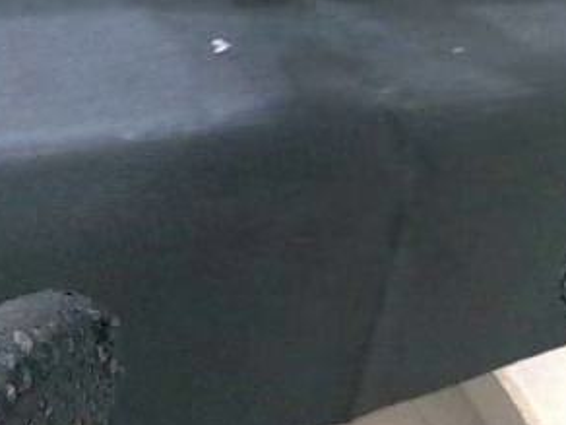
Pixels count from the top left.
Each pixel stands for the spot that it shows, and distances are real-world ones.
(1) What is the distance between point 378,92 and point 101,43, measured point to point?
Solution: 7cm.
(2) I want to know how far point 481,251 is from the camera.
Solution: 24cm.
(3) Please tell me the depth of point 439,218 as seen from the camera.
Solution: 23cm.
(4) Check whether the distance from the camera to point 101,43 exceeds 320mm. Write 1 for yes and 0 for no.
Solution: 0
